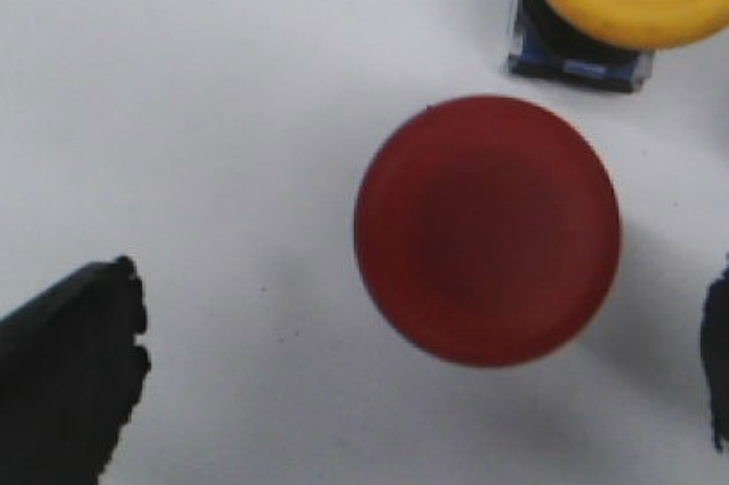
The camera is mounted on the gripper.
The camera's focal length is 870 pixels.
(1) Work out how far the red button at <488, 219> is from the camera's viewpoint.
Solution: Roughly 12.3 centimetres
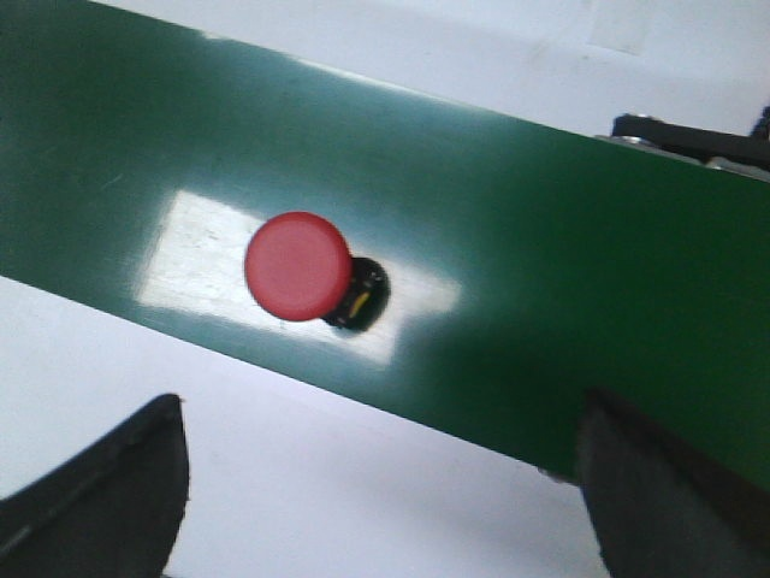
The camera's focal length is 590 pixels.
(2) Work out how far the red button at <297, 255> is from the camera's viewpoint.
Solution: Roughly 14.2 centimetres
